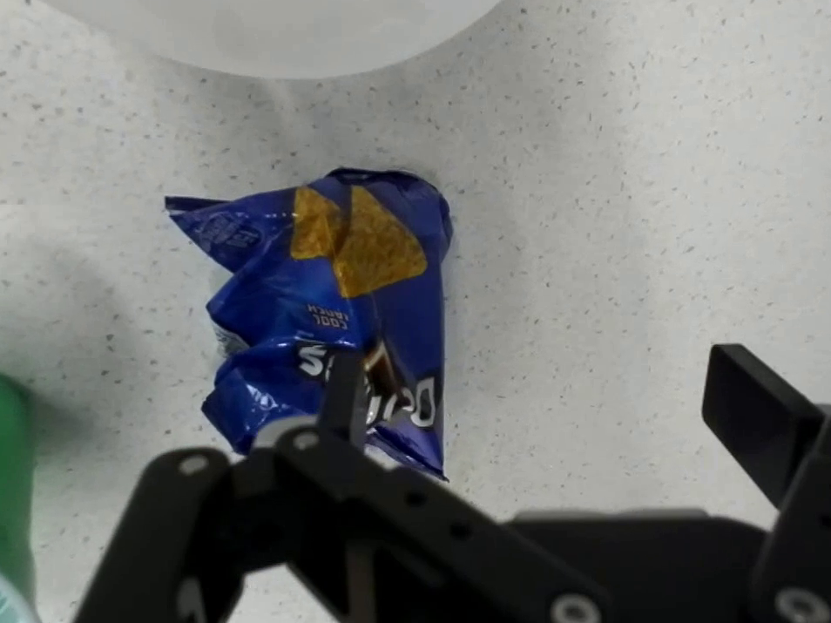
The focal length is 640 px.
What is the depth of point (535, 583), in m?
0.074
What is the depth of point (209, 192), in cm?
25.0
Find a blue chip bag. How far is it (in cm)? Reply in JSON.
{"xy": [331, 245], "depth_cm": 20.7}
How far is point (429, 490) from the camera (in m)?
0.094
